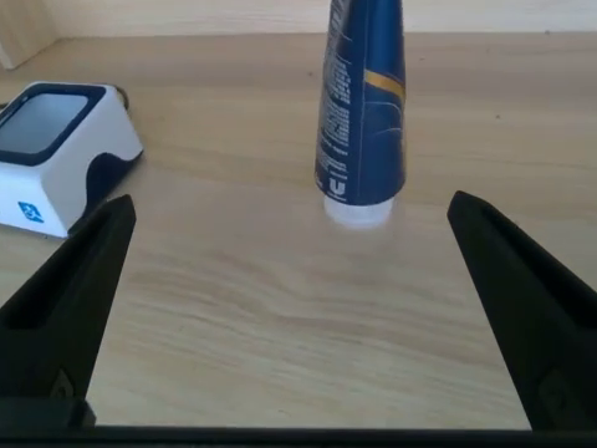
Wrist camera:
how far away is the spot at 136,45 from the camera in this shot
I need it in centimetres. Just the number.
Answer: 53.0
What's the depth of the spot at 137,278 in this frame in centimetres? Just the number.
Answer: 25.2
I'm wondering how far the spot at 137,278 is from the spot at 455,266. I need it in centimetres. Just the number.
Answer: 19.7
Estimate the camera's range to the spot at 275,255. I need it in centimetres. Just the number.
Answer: 26.0
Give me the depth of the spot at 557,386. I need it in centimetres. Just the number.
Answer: 7.9
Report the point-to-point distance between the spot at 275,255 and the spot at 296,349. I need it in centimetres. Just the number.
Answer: 6.7
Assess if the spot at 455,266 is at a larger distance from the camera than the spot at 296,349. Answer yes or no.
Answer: yes
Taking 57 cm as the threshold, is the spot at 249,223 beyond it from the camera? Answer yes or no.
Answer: no
